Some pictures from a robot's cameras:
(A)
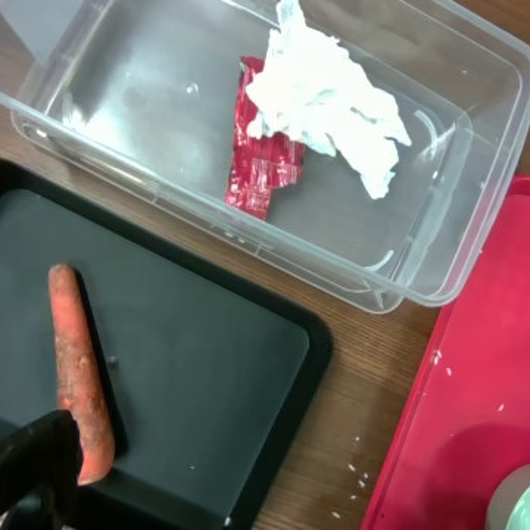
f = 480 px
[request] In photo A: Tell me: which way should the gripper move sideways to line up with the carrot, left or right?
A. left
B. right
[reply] A. left
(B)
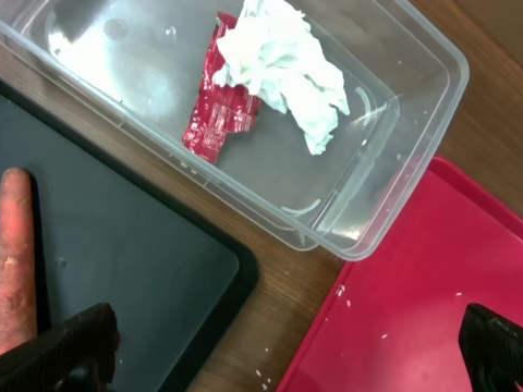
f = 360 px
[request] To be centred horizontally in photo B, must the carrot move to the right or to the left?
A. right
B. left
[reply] A. right
